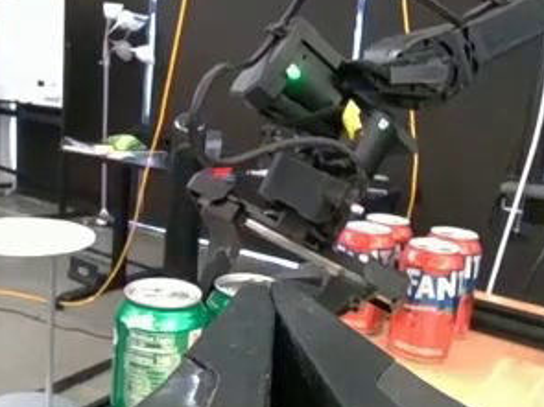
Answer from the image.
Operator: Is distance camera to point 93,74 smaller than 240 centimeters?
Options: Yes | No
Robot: No
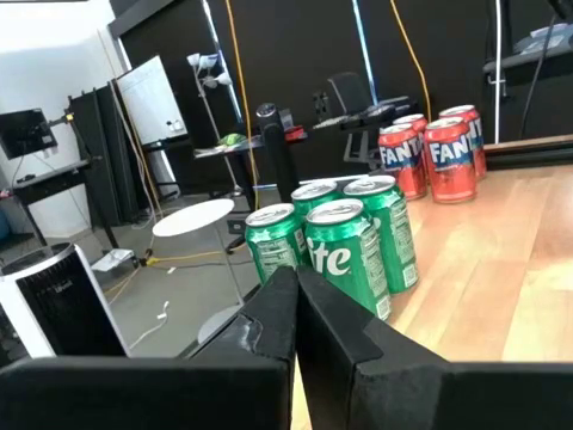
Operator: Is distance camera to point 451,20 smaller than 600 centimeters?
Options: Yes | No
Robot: Yes
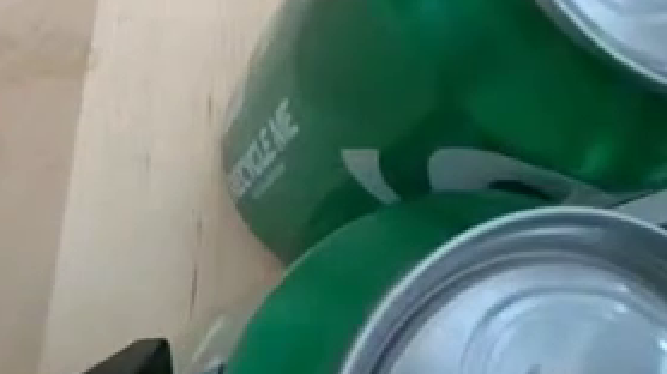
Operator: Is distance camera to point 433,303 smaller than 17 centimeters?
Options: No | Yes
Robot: Yes
